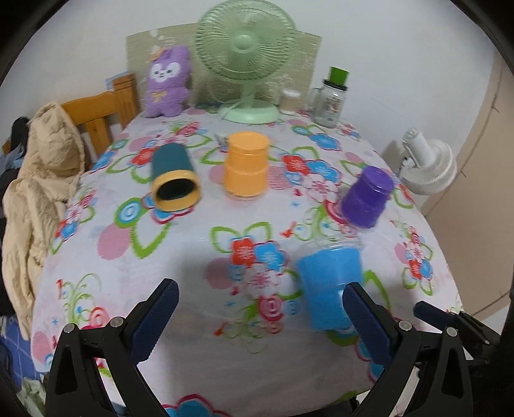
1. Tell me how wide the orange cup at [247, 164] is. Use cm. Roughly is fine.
6
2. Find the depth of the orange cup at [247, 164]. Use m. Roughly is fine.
0.24
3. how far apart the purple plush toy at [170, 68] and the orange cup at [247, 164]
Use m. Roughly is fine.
0.43
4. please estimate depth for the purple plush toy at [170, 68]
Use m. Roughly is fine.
0.37
